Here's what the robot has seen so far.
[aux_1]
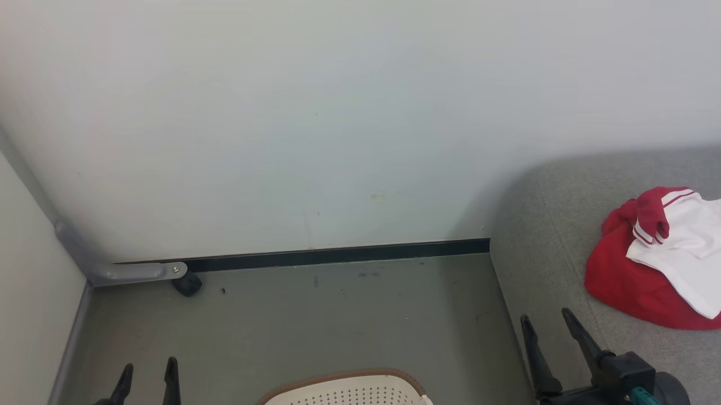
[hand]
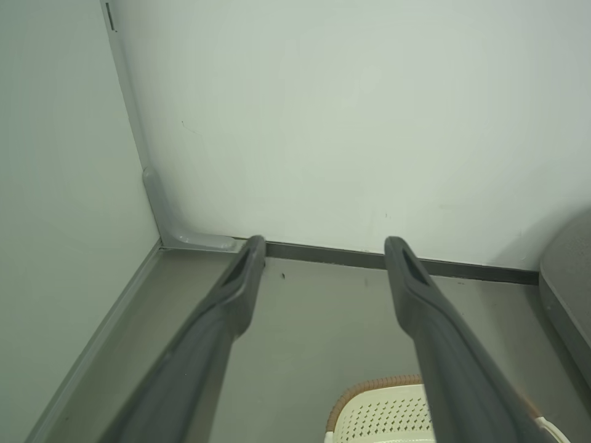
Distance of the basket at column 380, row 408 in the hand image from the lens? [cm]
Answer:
About 39.1 cm
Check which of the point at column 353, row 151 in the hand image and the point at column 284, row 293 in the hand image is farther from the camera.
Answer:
The point at column 284, row 293 in the hand image
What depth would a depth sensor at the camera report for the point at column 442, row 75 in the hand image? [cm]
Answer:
About 46.9 cm
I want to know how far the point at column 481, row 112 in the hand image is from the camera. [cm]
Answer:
About 49.1 cm
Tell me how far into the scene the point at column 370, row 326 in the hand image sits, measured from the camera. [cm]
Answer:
About 61.7 cm
